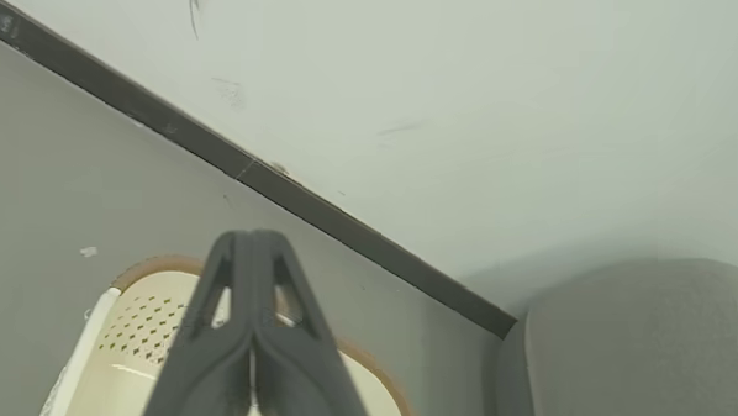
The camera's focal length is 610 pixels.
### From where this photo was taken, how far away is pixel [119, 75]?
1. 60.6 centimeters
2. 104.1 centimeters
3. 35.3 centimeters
1.

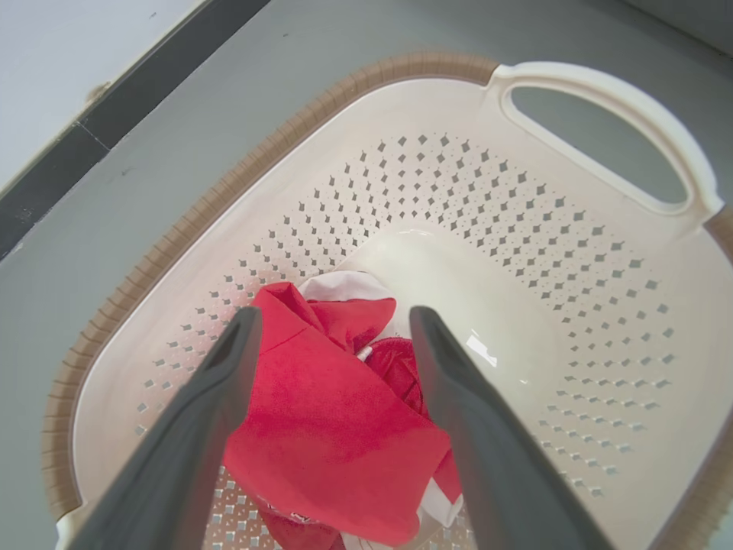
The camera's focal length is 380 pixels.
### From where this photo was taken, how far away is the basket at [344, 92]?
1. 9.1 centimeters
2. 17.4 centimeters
2.

